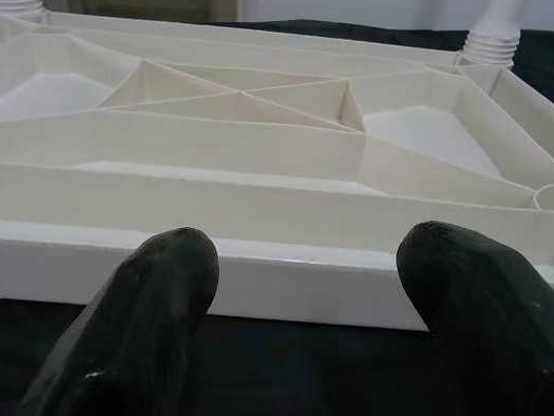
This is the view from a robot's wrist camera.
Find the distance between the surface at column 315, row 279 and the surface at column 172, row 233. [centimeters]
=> 7.5cm or so.
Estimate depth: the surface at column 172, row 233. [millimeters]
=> 90mm, roughly.
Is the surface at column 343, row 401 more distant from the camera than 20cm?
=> Nope
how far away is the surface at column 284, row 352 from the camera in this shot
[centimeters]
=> That's 16.3cm.
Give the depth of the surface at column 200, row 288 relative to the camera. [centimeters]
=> The surface at column 200, row 288 sits about 8.9cm away.
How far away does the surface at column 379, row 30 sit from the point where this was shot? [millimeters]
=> Approximately 517mm.
